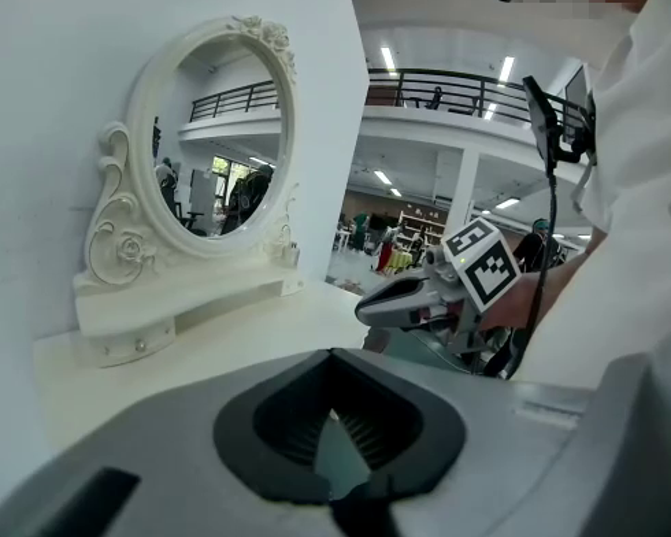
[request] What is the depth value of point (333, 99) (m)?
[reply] 0.787 metres or so.
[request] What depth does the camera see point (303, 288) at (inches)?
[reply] Maybe 32.1 inches.
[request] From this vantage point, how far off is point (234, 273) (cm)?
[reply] Roughly 58.3 centimetres.
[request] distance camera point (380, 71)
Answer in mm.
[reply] Looks like 2579 millimetres.
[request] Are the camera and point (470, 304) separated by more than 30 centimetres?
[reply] nope
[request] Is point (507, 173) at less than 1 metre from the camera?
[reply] nope
